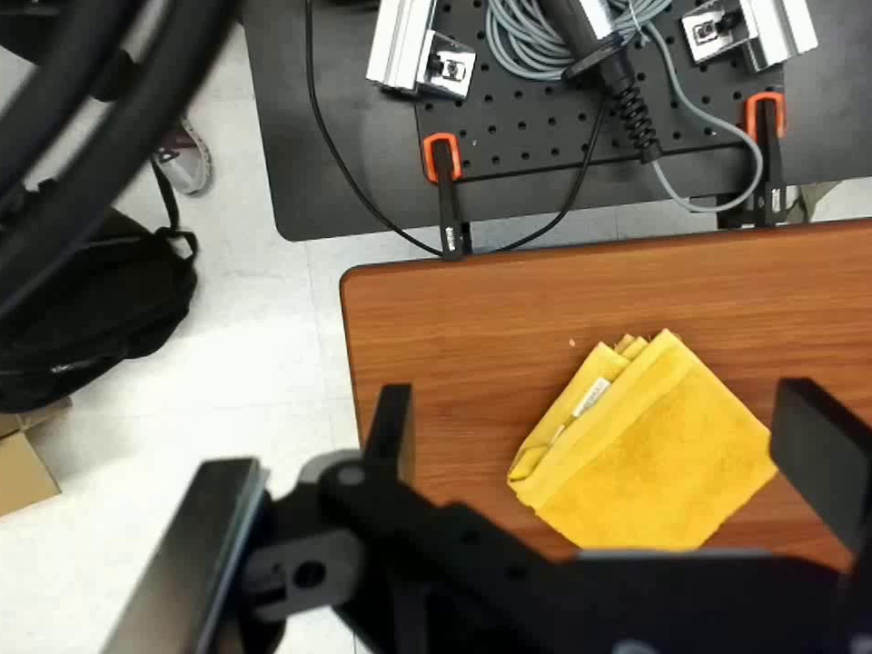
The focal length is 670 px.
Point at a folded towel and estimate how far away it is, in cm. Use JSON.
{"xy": [655, 453], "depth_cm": 56.7}
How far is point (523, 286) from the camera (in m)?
0.560
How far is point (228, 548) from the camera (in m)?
0.094
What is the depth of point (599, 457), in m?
0.569
